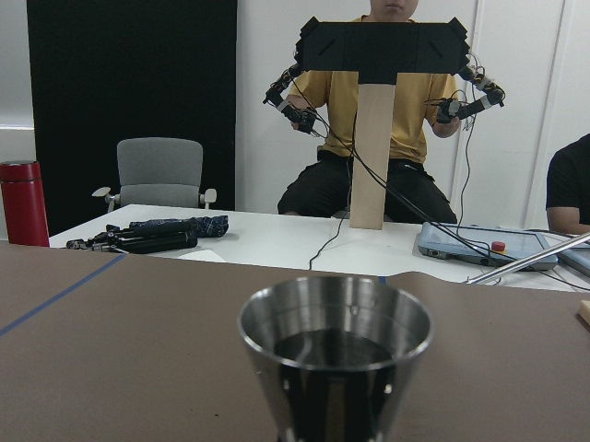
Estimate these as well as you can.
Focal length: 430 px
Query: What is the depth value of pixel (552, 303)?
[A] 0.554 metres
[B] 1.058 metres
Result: A
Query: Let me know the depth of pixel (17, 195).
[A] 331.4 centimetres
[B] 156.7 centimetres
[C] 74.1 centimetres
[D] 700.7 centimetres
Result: C
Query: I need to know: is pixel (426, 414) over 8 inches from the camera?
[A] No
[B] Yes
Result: B
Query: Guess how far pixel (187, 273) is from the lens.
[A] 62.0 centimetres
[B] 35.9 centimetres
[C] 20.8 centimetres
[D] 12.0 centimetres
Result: A
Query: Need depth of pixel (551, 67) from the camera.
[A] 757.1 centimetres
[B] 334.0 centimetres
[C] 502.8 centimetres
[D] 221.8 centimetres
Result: D
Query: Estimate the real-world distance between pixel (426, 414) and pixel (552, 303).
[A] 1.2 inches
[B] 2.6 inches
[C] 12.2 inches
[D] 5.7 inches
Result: C
